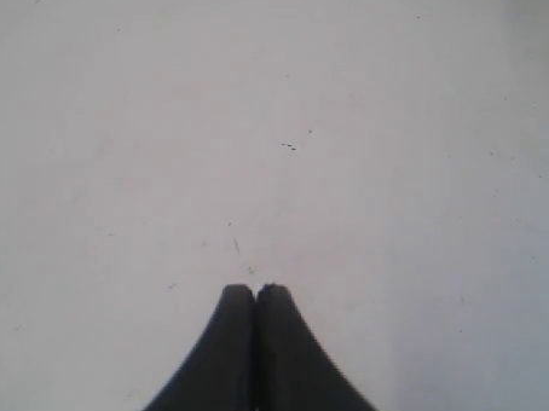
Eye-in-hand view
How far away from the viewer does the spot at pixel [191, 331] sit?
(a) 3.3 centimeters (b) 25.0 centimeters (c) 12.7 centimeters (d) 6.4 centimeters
b
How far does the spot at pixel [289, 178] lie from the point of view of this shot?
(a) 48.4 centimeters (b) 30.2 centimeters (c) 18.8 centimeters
b
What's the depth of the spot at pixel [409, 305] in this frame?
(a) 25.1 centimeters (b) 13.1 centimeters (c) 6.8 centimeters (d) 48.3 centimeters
a
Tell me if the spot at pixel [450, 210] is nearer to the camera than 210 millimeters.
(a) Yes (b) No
b
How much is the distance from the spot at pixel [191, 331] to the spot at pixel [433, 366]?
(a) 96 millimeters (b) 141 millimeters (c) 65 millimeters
a
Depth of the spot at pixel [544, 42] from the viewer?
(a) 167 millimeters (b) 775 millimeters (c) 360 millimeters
c
